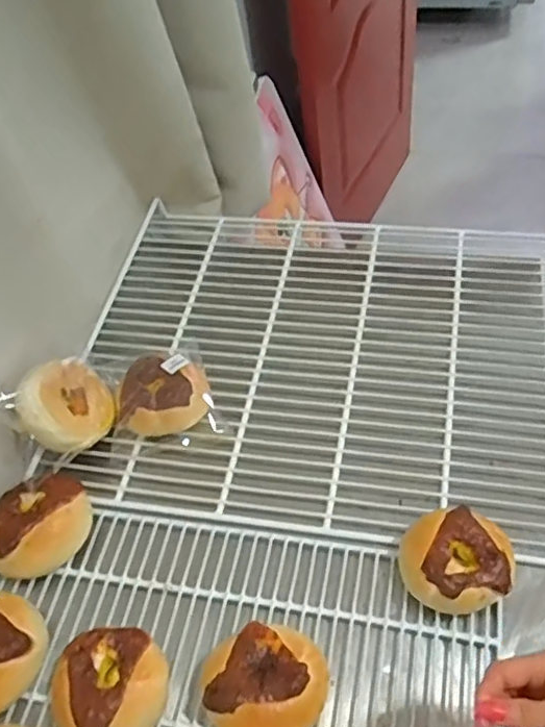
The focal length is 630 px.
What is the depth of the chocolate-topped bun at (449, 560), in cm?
62.4
